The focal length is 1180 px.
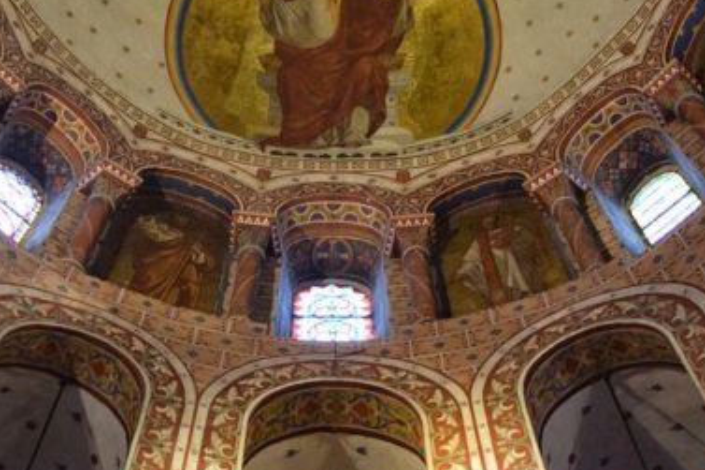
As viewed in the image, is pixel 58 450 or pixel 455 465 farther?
pixel 58 450

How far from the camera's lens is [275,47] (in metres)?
19.5

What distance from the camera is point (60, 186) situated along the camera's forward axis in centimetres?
1595

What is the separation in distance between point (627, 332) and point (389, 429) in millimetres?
2786

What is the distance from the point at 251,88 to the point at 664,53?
662 centimetres

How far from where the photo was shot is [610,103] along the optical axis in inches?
644

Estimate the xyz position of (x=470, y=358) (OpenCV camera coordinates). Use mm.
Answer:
(1299, 1356, 13192)

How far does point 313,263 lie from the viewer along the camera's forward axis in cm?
1627

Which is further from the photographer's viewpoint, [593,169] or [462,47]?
[462,47]

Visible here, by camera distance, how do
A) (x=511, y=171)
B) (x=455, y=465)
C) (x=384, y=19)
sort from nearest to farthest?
(x=455, y=465) → (x=511, y=171) → (x=384, y=19)

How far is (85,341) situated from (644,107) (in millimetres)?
8070

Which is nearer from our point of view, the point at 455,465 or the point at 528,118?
the point at 455,465

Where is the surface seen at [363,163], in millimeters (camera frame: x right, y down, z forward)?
(164, -1045, 17305)

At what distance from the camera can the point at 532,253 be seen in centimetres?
1608

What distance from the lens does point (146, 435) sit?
1192 centimetres

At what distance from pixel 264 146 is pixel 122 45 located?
9.28ft

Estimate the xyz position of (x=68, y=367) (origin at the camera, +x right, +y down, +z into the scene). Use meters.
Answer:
(-3.19, 1.49, 13.31)

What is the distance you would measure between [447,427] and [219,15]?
32.1ft

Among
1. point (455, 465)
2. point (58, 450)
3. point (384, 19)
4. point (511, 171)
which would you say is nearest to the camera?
point (455, 465)

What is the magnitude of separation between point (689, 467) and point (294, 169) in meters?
6.74

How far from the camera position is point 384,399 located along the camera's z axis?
12908 millimetres

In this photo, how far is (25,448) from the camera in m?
13.8

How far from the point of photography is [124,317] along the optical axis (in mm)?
13473
